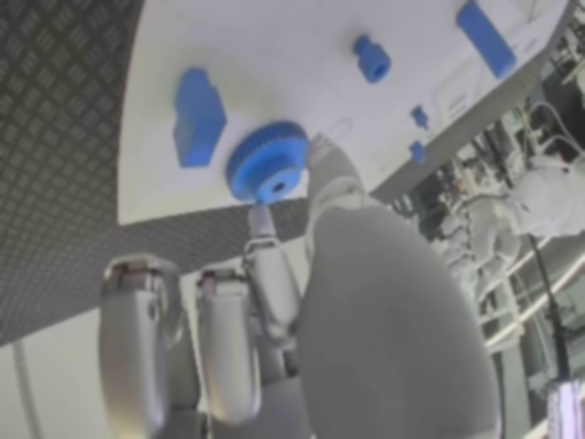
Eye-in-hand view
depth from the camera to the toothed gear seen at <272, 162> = 12 centimeters
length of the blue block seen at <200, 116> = 3 centimeters
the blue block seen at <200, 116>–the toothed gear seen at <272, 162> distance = 6 centimeters
